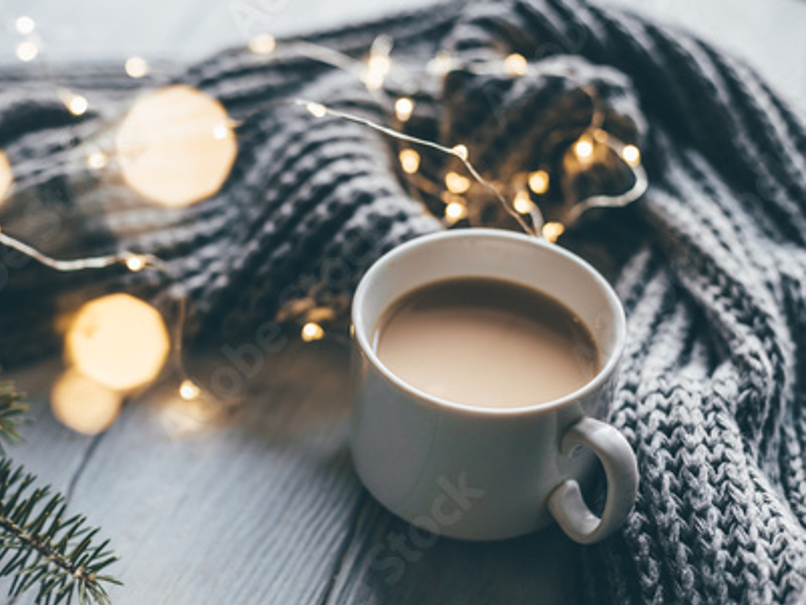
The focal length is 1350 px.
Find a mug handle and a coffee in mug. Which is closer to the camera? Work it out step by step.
Mug handle: at (616, 483), depth ≈ 40.6 cm
Coffee in mug: at (487, 344), depth ≈ 45.8 cm
Compare the depths: 40.6 < 45.8
Closer: mug handle
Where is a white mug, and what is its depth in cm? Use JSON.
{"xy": [489, 443], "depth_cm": 40.8}
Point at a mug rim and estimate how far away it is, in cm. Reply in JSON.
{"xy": [489, 409], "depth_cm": 41.0}
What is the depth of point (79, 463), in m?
0.486
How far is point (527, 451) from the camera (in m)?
0.412
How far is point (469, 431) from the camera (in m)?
0.407
